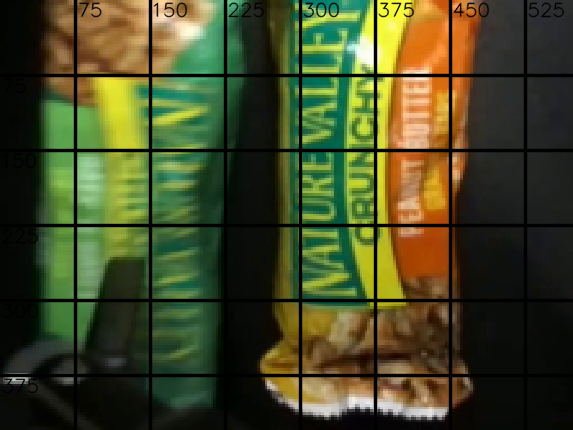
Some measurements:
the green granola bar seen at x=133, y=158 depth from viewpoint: 167 mm
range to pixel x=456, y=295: 180 mm
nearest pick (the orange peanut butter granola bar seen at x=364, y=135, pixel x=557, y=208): the orange peanut butter granola bar seen at x=364, y=135
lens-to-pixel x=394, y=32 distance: 159 mm
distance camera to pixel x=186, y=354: 181 mm
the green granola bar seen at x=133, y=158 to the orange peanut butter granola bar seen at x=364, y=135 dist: 47 mm
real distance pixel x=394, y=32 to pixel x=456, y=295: 58 mm
